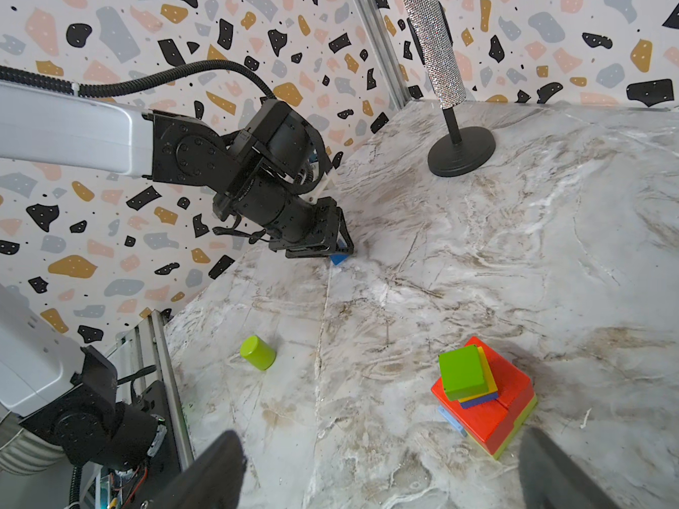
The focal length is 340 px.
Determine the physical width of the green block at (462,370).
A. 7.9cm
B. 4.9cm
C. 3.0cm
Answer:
C
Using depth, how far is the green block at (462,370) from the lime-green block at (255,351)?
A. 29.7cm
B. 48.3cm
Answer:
A
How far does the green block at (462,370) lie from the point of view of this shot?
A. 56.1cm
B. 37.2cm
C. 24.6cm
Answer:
C
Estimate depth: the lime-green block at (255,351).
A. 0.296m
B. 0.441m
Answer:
B
